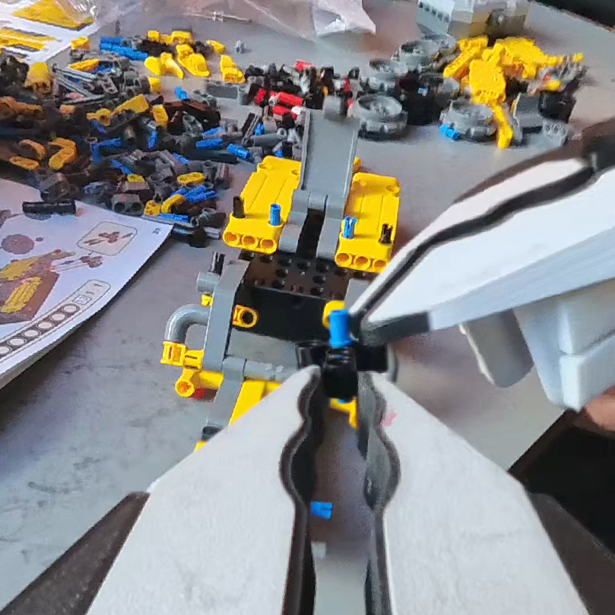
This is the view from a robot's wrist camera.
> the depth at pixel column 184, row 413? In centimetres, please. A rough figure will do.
23 cm
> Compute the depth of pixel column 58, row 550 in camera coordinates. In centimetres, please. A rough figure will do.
18 cm
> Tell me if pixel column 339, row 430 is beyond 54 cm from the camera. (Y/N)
N
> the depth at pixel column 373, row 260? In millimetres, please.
270 mm
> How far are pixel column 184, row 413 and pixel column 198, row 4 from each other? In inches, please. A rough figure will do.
17 in
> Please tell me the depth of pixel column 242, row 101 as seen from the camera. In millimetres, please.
454 mm
